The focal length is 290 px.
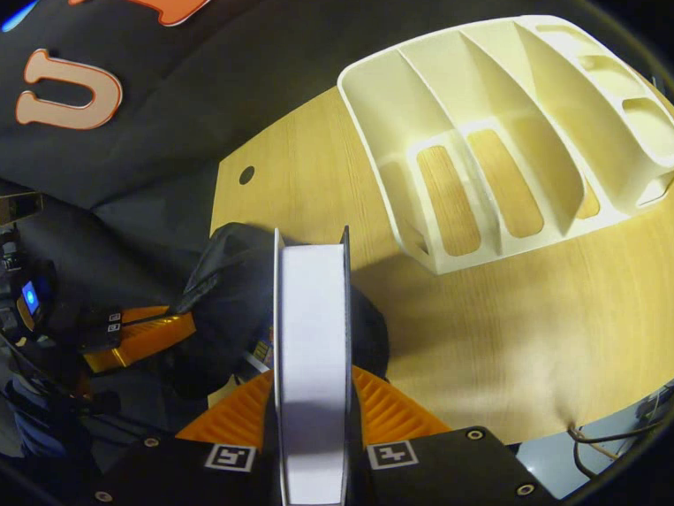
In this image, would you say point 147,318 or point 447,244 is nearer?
point 147,318

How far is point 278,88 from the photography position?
0.53 m

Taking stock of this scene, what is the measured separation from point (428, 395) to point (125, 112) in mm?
842

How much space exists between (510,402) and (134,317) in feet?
1.30

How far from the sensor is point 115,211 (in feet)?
2.59

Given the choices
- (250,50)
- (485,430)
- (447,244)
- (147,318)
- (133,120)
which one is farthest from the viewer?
(133,120)

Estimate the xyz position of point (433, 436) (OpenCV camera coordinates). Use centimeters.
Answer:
(3.2, 6.4, 6.9)

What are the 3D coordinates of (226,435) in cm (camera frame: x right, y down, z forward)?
(-3.6, 7.2, 7.4)

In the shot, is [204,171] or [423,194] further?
[204,171]

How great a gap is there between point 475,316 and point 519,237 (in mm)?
113

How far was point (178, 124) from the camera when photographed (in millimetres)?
560

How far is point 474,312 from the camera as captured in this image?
292 millimetres

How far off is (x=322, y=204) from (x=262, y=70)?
35.5cm

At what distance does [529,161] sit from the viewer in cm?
28.4

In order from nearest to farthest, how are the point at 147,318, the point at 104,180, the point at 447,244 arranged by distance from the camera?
the point at 147,318 → the point at 447,244 → the point at 104,180

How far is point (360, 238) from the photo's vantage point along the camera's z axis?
1.364 feet

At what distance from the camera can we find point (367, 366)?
1.054ft

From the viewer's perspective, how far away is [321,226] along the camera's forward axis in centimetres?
47.0

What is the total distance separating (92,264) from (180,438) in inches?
35.16

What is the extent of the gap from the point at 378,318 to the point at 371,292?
45mm

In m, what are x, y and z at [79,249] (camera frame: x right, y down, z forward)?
(-0.772, -0.016, 0.600)

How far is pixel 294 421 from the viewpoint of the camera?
10.2 cm

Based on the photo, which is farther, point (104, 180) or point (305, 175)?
point (104, 180)
